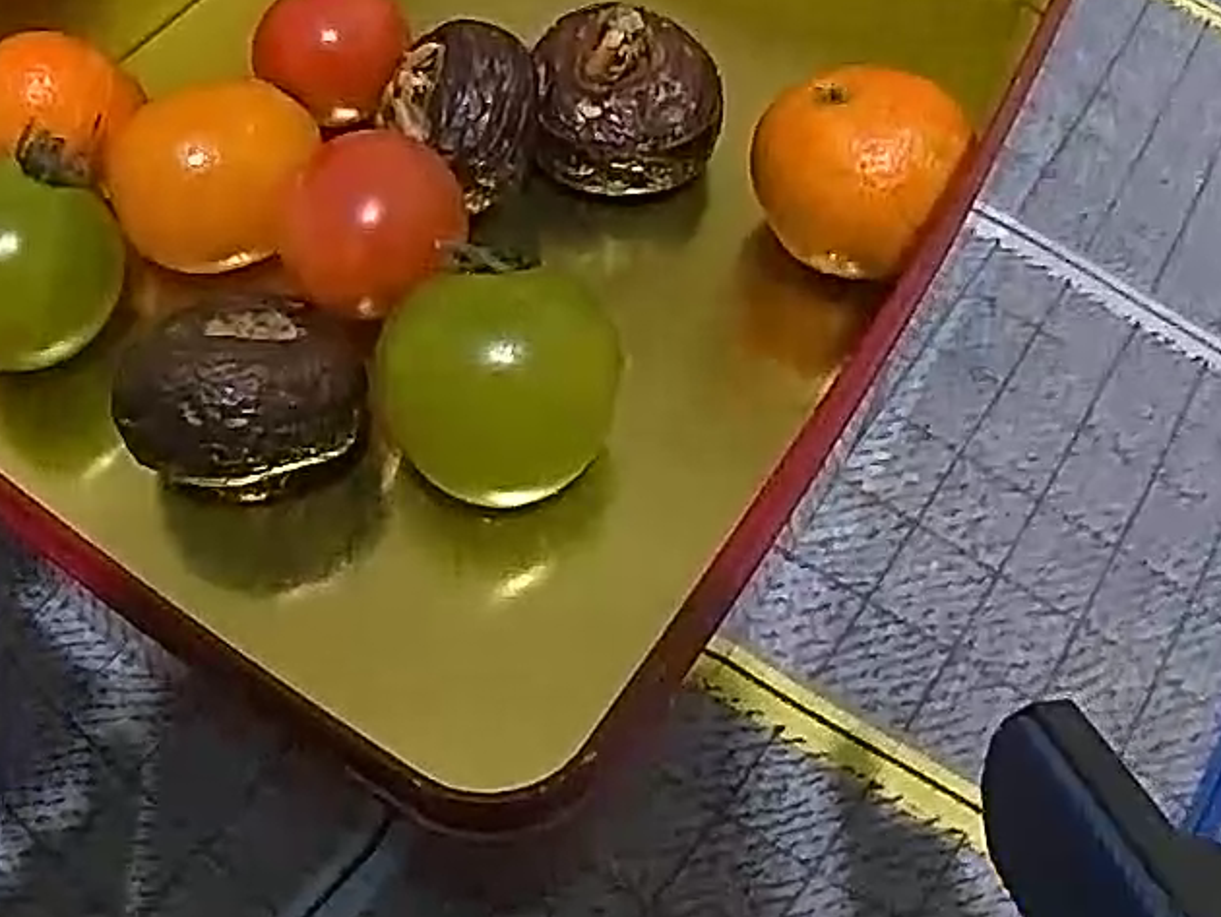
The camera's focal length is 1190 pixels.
Imagine someone sliding the wrinkled dark brown fruit seen at column 632, row 97 over to the red tomato seen at column 375, row 212. Right or left, in the image?
(1) left
(2) right
1

Is the measured width of the wrinkled dark brown fruit seen at column 632, row 97 below 20 mm?
(1) Yes
(2) No
2

in the photo, does the red tomato seen at column 375, row 212 have to go down or up to get to the green tomato seen at column 493, row 377?
(1) up
(2) down
2

Up or down: where is the wrinkled dark brown fruit seen at column 632, row 97 in the image relative to the green tomato seen at column 493, row 377?
(1) down
(2) up
2

Looking at this image, is the green tomato seen at column 493, row 377 too wide for a gripper whose fingers open to 60 mm?
(1) Yes
(2) No
2

